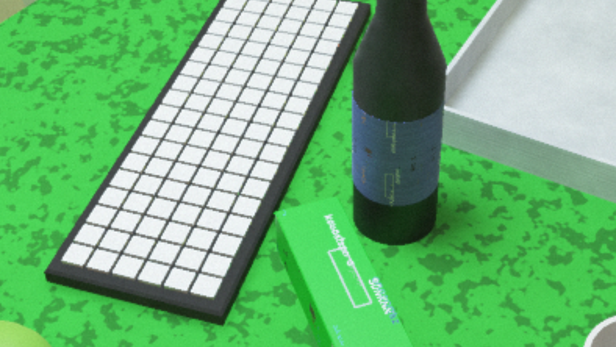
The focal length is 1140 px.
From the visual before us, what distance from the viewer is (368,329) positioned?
2.291ft

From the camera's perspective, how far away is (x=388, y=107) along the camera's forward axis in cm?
71.1

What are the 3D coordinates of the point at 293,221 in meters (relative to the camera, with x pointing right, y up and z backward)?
(-0.010, -0.032, -0.764)

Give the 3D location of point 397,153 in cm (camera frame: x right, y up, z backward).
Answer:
(5.8, 1.3, -73.8)

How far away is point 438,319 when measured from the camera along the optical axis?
2.467 feet

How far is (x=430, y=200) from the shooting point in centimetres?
78.3

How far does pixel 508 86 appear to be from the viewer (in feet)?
3.00

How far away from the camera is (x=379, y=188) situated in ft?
2.51

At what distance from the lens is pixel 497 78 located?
921 millimetres

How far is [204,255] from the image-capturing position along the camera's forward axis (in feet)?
2.54

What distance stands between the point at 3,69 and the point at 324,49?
0.27 meters
